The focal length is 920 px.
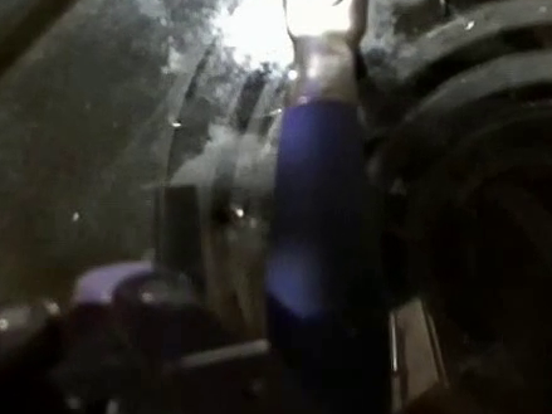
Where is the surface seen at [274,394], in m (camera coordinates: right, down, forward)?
(0.000, 0.019, 0.098)

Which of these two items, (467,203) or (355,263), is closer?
(355,263)

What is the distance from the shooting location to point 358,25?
17.4 cm

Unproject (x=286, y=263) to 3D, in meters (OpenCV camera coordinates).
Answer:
(0.001, 0.008, 0.139)

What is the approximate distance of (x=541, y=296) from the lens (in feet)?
0.47

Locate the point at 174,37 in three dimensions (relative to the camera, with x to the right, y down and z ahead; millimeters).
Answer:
(-26, -43, 232)

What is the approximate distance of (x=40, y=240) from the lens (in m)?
0.25

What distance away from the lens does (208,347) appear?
109 mm

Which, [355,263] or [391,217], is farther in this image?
[391,217]

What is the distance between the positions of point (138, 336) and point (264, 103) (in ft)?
0.40

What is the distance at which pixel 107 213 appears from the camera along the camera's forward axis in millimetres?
245

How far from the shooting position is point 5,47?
0.23 meters

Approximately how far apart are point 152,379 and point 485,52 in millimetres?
137

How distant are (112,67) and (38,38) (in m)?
0.02

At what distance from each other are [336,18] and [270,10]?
57mm

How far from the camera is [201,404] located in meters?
0.10

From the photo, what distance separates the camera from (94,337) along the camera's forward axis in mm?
122

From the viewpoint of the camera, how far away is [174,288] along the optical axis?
0.412ft

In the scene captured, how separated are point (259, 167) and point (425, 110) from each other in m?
0.04
